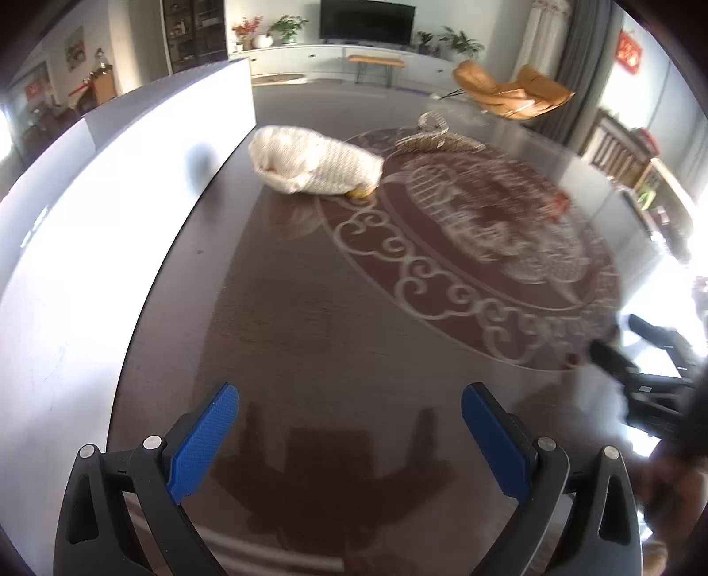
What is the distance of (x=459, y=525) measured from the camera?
0.324 feet

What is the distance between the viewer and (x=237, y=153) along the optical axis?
9.69 inches

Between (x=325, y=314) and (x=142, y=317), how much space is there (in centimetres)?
12.6

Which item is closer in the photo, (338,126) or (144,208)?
(144,208)

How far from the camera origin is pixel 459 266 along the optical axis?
0.594 feet

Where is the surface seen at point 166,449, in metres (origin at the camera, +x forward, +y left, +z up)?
(0.061, 0.055, -0.043)

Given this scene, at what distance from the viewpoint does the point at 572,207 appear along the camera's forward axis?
10.03 inches

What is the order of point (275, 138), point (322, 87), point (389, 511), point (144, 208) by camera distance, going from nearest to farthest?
point (389, 511) < point (144, 208) < point (275, 138) < point (322, 87)

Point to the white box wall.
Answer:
(111, 186)

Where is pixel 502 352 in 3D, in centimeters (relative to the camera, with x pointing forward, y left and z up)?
(15.0, -9.6, -2.8)

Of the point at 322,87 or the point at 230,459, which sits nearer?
the point at 230,459

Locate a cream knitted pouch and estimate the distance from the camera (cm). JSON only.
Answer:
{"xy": [309, 161], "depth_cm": 17.8}

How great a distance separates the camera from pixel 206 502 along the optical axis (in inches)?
3.88

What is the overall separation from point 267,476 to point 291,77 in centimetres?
286.7

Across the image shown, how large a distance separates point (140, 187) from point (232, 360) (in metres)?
0.13

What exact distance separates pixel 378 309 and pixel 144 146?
186mm

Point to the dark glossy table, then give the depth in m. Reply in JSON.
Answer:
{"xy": [309, 337], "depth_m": 0.149}

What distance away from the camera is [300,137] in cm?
17.2

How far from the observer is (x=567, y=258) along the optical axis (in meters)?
0.20

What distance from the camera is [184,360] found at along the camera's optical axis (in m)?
0.14
